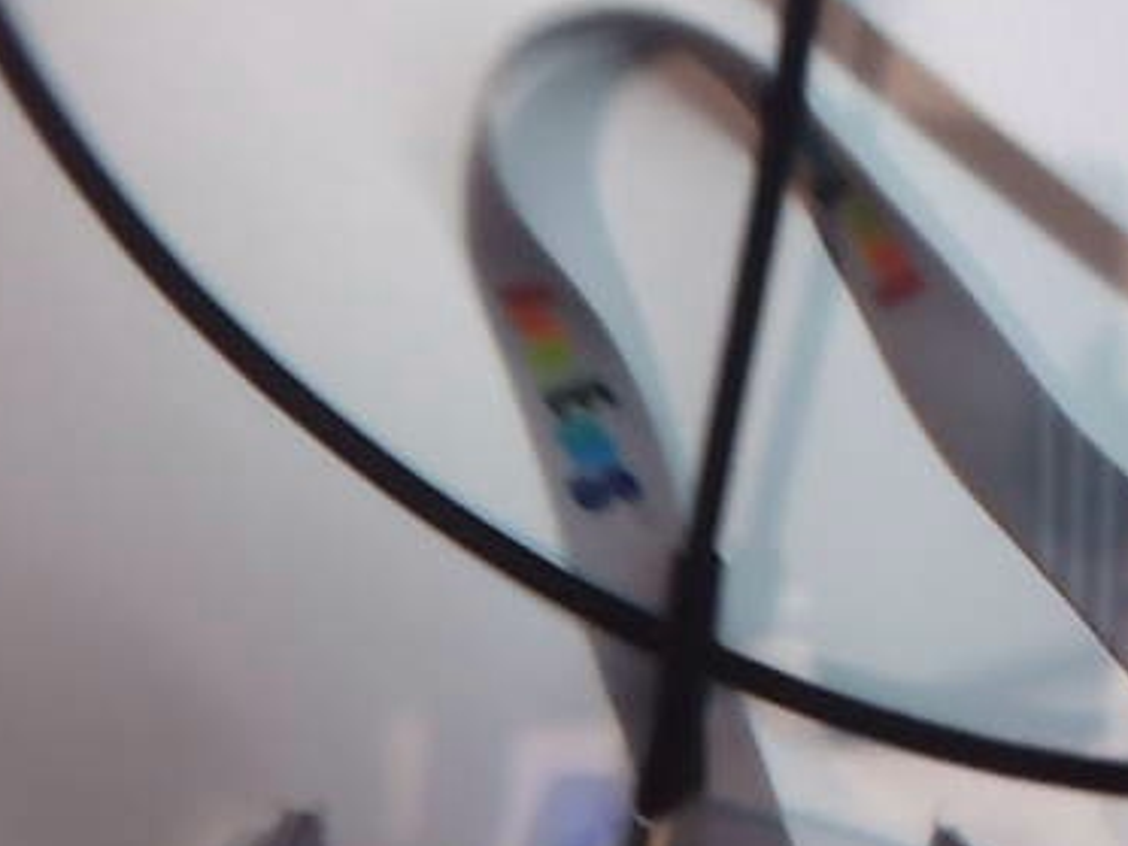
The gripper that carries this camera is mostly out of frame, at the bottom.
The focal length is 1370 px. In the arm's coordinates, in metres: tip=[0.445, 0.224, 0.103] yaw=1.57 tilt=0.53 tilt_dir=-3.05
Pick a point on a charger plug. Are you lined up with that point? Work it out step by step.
Charger plug: at (656, 744)
Going straight down, the gripper lands at: (696, 641)
Gap right in the image ~ -0.004 m
Gap up in the image ~ -0.011 m
Image right, in the arm's axes = (cos(yaw), sin(yaw)) = (cos(1.57), sin(1.57)) = (0.001, 1.000)
Image up, in the arm's axes = (-sin(yaw), cos(yaw)) = (-1.000, 0.001)
Move = gap right * image right + gap up * image up = -0.004 * (0.001, 1.000) + (-0.011) * (-1.000, 0.001) = (0.011, -0.004) m
Goal = tip + move = (0.445, 0.224) + (0.011, -0.004) = (0.456, 0.220) m
Length of the move = sqrt(0.011**2 + (-0.004)**2) = 0.012 m
Lined up (within 0.02 m)? 0.012 < 0.02, so yes
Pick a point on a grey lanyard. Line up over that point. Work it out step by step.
Grey lanyard: at (1096, 580)
Going straight down, the gripper lands at: (696, 641)
Gap right in the image ~ 0.043 m
Gap up in the image ~ 0.007 m
Image right, in the arm's axes = (cos(yaw), sin(yaw)) = (cos(1.57), sin(1.57)) = (0.001, 1.000)
Image up, in the arm's axes = (-sin(yaw), cos(yaw)) = (-1.000, 0.001)
Move = gap right * image right + gap up * image up = 0.043 * (0.001, 1.000) + 0.007 * (-1.000, 0.001) = (-0.007, 0.043) m
Goal = tip + move = (0.445, 0.224) + (-0.007, 0.043) = (0.438, 0.267) m
Length of the move = sqrt((-0.007)**2 + 0.043**2) = 0.044 m
Lined up already (within 0.02 m)? 0.044 >= 0.02, so no
